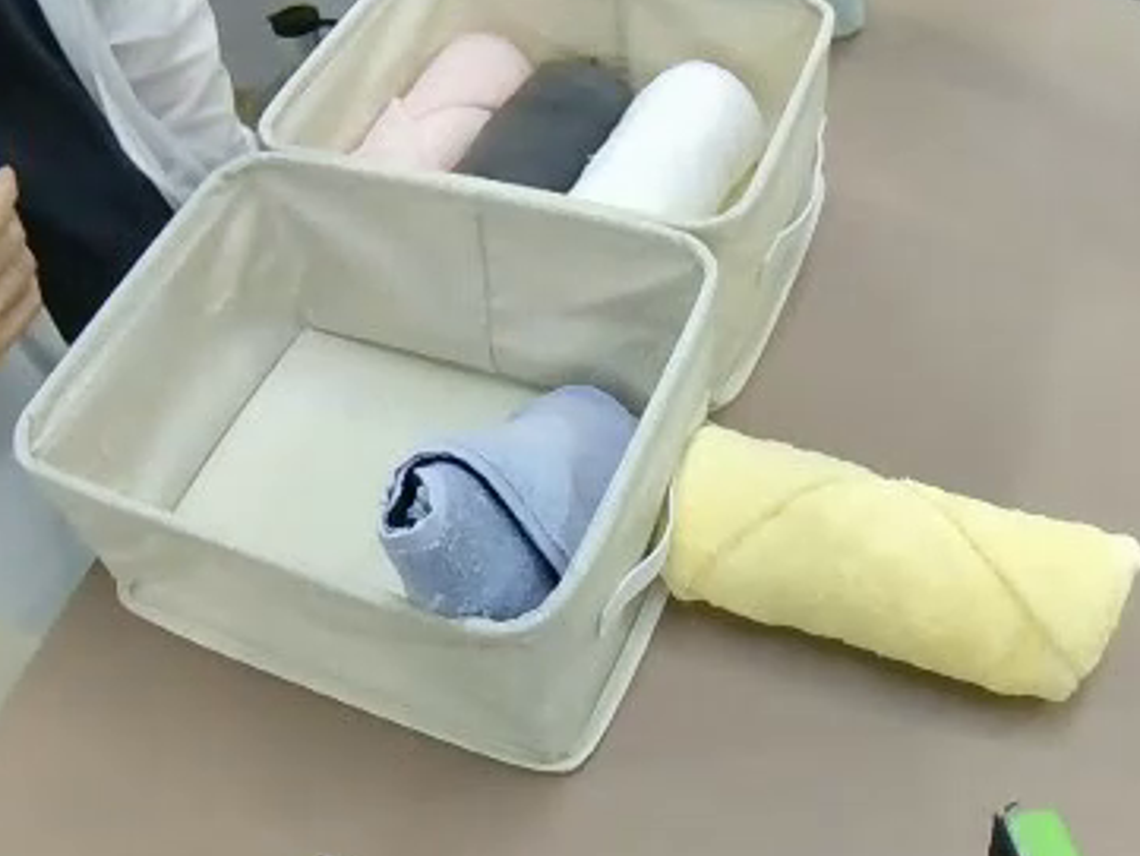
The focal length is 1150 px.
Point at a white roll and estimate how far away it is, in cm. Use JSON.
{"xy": [686, 137], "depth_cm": 64.3}
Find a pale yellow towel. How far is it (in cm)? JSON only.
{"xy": [1002, 601], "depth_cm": 47.9}
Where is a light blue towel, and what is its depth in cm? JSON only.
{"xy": [491, 510], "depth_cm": 41.5}
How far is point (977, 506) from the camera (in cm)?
50.3
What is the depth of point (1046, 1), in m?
0.837
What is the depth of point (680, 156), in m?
0.637
